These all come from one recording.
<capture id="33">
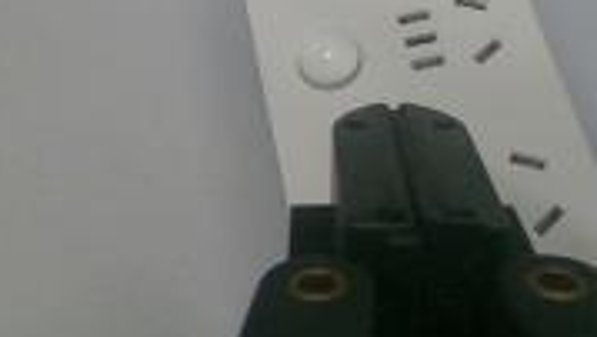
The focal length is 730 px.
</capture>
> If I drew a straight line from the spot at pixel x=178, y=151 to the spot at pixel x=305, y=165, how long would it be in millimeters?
51 mm.
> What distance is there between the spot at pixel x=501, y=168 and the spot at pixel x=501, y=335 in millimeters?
83 mm.
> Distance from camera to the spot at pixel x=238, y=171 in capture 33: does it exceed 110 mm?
Yep.
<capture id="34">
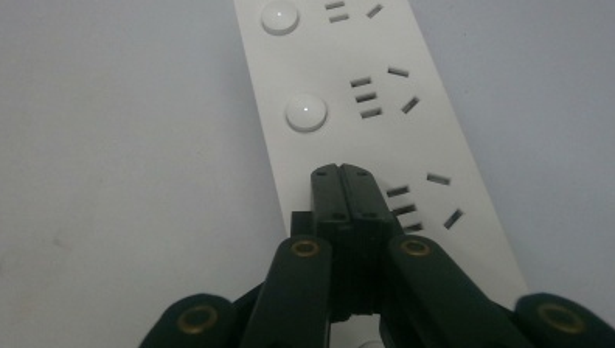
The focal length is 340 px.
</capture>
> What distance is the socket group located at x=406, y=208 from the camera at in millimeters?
106 mm.
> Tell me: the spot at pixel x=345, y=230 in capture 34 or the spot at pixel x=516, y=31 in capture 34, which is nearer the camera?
The spot at pixel x=345, y=230 in capture 34.
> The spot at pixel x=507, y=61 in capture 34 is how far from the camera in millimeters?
159 mm.
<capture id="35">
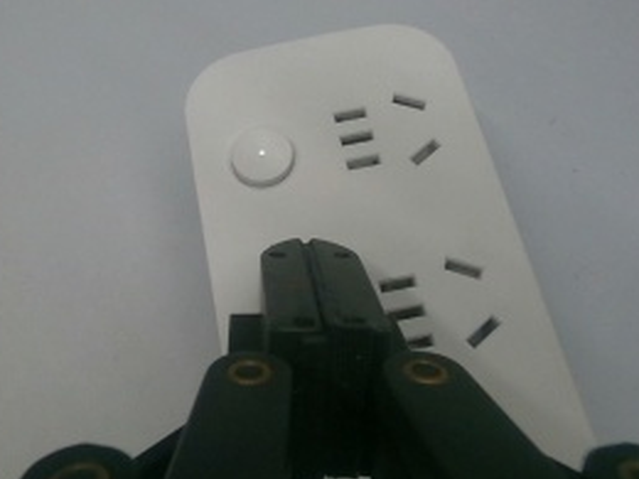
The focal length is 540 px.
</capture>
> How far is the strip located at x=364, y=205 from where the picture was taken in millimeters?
115 mm.
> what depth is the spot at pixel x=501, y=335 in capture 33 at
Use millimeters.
72 mm.
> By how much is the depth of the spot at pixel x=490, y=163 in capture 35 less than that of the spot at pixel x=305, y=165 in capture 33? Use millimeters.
37 mm.
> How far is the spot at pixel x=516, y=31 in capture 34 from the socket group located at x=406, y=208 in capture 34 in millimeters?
119 mm.
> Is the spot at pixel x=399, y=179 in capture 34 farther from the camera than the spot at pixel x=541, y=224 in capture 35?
Nope.
